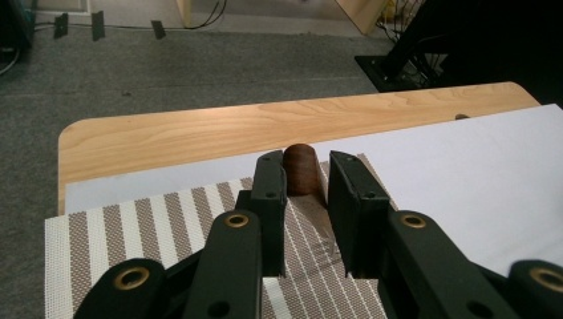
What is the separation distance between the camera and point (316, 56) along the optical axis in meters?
1.665

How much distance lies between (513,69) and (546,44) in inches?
4.99

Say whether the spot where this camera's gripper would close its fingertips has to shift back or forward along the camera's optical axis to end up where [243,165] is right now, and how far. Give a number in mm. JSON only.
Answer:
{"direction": "forward", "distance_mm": 168}

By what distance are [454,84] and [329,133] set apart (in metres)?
1.371

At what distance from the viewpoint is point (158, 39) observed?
4.569 feet

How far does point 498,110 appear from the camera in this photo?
520 mm

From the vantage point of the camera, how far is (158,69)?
4.198 feet

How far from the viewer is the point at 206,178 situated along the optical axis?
0.263 meters

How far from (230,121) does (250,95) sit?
1.037 metres

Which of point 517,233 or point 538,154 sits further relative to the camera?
point 538,154

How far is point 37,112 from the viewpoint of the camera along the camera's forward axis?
100.5 centimetres

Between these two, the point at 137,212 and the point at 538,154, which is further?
the point at 538,154

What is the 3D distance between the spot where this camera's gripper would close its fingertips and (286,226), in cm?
15.3

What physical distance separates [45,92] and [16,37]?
25.7 centimetres

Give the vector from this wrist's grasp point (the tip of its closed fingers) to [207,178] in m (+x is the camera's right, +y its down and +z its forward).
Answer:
(-0.077, 0.010, 0.149)

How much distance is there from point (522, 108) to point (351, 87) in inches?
42.22

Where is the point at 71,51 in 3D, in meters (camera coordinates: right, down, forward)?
(-0.889, -0.458, 1.206)

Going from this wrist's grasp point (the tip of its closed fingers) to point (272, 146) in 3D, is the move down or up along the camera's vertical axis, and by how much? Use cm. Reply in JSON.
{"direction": "up", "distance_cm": 2.2}

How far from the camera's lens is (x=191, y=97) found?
1237 mm

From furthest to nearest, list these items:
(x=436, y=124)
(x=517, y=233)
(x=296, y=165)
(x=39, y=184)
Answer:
(x=39, y=184) → (x=436, y=124) → (x=517, y=233) → (x=296, y=165)

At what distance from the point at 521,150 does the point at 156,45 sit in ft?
4.718

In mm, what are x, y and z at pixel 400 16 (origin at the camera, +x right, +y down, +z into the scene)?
(894, -1079, 2159)

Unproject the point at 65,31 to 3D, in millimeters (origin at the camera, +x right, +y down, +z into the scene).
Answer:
(-954, -567, 1262)

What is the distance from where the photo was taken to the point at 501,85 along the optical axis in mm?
578

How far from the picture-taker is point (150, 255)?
0.703ft

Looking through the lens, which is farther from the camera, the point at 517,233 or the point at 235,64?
the point at 235,64

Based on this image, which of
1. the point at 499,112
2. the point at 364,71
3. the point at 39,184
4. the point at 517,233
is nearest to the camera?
the point at 517,233
